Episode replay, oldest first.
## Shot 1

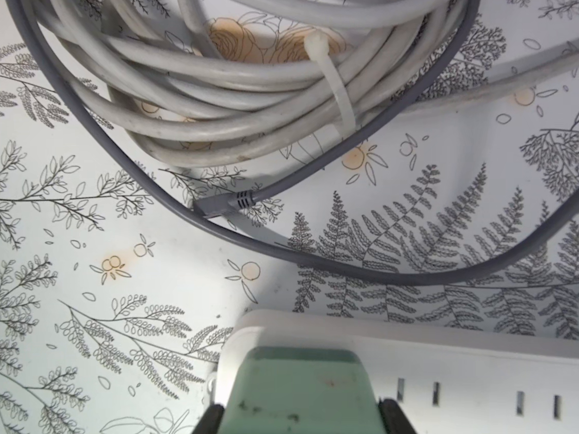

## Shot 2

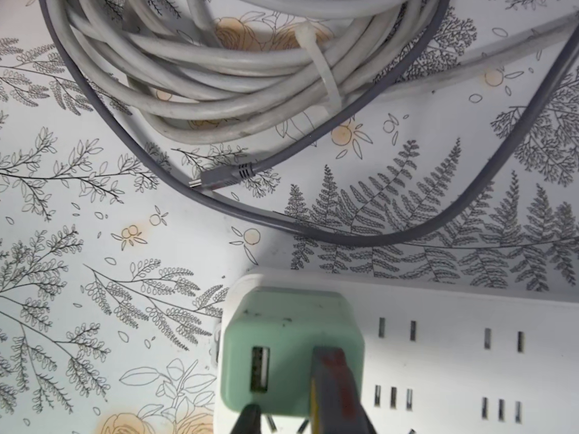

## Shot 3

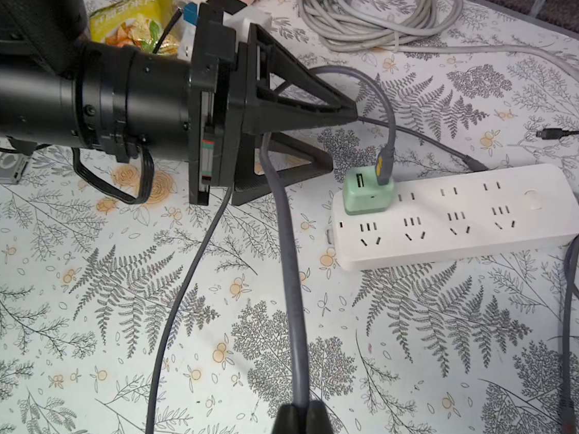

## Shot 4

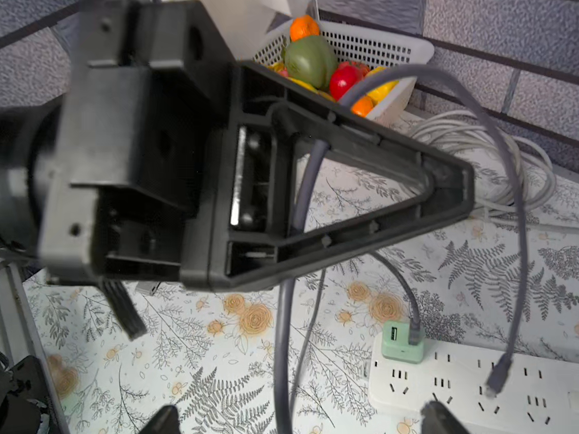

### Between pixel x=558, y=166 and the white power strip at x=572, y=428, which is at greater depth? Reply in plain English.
Pixel x=558, y=166.

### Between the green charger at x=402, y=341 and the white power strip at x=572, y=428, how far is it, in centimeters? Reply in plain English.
Approximately 16.0 centimetres.

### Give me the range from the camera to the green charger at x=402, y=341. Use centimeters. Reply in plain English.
Somewhere near 34.1 centimetres.

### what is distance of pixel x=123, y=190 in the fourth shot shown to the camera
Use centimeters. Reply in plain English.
Around 8.8 centimetres.

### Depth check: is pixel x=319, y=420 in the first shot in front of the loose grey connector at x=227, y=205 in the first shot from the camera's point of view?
yes

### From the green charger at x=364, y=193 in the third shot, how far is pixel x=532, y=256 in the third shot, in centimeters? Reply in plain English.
Roughly 18.3 centimetres in a straight line.

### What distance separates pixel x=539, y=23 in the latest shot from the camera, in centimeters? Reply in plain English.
It's 46.5 centimetres away.

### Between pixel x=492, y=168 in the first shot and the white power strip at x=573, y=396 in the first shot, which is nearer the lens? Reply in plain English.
The white power strip at x=573, y=396 in the first shot is the nearer one.

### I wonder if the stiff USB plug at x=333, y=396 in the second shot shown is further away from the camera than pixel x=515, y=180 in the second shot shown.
no

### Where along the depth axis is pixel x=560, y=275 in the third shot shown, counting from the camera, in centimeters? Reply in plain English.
Its depth is about 32.3 centimetres.

